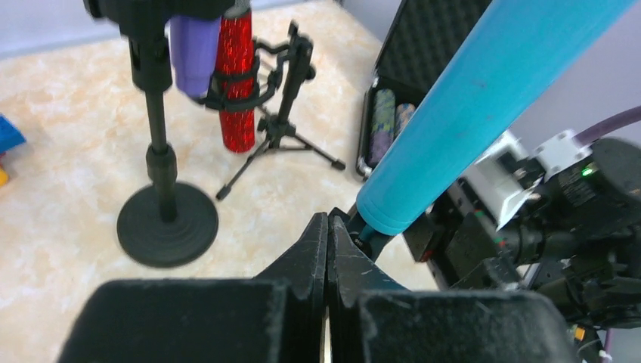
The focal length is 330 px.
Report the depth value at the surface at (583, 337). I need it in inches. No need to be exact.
Approximately 19 inches.
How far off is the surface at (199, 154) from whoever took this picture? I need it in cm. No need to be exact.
Maybe 46 centimetres.
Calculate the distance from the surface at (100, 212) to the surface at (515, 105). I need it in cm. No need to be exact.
Straight line: 42 centimetres.
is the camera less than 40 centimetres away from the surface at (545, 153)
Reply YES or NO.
YES
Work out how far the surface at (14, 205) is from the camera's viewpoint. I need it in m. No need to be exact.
Estimated at 0.35 metres.
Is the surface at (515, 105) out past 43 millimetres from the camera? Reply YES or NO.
YES
